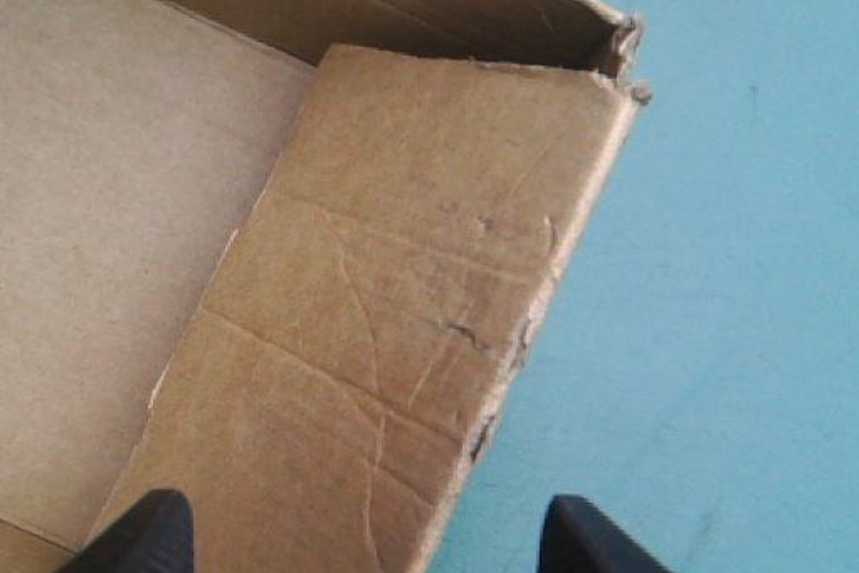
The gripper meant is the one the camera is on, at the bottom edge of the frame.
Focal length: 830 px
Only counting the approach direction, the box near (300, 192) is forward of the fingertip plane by 5.3 inches.
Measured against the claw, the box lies left.
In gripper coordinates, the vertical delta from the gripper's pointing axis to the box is 1.1 inches up.
